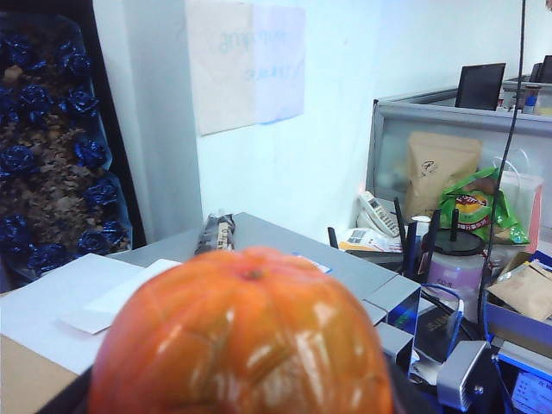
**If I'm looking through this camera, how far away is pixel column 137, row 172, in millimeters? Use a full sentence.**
Measured from the camera, pixel column 137, row 172 is 821 millimeters away.

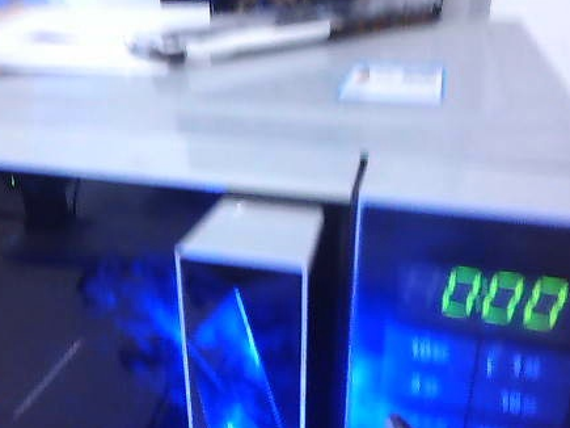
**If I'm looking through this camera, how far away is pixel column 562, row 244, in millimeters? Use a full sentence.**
Measured from the camera, pixel column 562, row 244 is 171 millimeters away.

